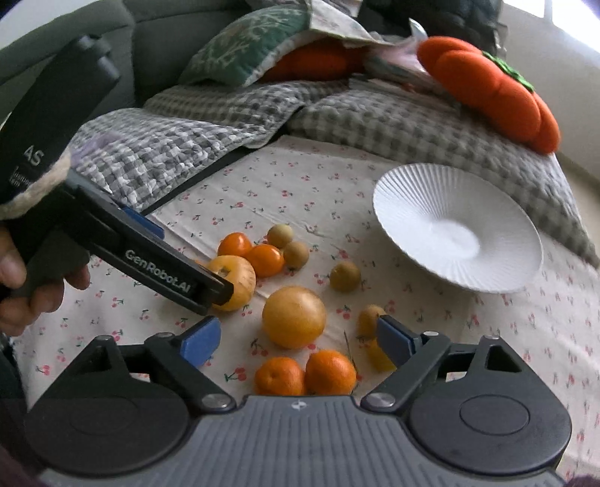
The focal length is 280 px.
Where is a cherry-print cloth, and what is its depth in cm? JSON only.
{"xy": [313, 186], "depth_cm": 38.0}
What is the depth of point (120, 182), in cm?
32.6
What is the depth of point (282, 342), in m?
0.211
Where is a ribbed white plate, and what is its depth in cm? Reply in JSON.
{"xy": [450, 220], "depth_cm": 31.3}
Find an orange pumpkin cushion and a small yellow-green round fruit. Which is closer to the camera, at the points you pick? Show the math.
Orange pumpkin cushion: pixel (480, 80), depth: about 34.0 cm
Small yellow-green round fruit: pixel (296, 252), depth: about 27.1 cm
Depths: 27.1 < 34.0
Closer: small yellow-green round fruit
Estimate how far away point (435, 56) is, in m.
0.403
